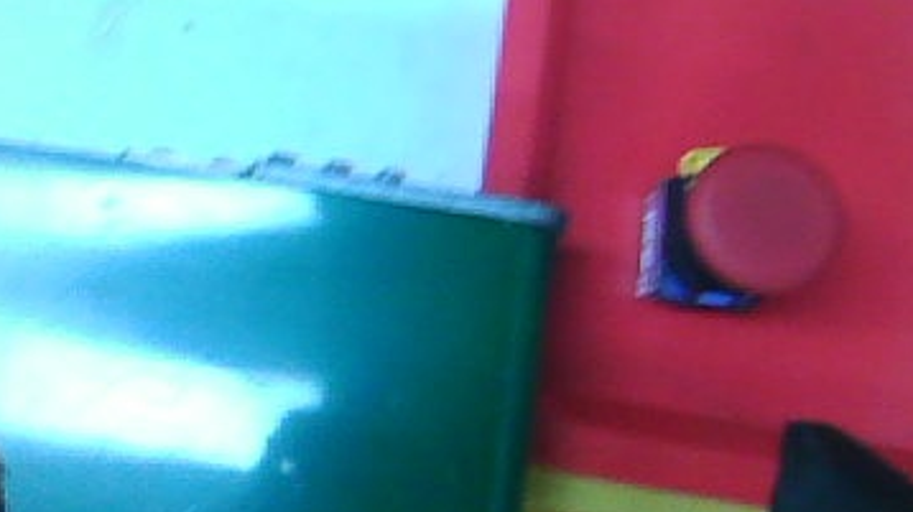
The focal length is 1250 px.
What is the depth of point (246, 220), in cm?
31.1
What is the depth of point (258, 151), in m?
0.388
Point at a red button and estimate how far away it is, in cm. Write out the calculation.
Position in the image: (763, 207)
Endpoints: (687, 220), (842, 220)
Size in the image = 842 - 687 = 155 px
True size: about 3.7 cm
Depth = focal length * true size / size in the image = 1250 * 3.7 / 155 = 29.8 cm
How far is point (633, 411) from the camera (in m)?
0.366
